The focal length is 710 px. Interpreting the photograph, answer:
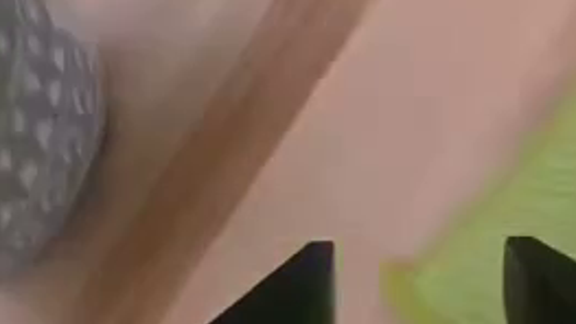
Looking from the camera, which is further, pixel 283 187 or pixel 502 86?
pixel 283 187

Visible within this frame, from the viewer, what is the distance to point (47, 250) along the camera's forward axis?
0.205 meters

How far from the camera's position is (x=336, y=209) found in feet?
0.523

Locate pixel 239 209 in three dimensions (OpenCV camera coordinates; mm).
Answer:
(-11, 11, 174)

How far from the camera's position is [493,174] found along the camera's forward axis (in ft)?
0.465

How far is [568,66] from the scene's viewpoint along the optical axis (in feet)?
0.457

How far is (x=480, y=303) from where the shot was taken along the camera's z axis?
5.37 inches

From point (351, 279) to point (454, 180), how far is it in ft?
0.100

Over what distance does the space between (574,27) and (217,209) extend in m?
0.093

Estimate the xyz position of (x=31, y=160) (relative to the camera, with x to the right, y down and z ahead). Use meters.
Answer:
(-0.060, 0.000, 0.174)

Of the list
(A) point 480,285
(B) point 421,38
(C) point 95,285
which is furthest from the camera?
(C) point 95,285

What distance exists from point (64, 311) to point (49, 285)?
0.010 metres

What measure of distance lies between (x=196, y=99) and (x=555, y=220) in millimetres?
100

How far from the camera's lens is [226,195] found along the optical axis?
17.7cm

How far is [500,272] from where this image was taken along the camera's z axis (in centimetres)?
13.6

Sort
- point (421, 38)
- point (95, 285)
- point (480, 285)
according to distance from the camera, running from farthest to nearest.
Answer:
point (95, 285), point (421, 38), point (480, 285)

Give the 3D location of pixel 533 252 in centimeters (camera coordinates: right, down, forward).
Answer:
(3.4, 1.3, 9.6)

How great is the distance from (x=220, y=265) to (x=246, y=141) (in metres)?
0.031

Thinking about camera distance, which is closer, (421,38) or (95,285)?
(421,38)

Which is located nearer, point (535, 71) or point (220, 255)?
point (535, 71)

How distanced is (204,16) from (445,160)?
0.086 meters

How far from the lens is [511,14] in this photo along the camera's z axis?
0.149m

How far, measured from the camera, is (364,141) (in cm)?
16.0
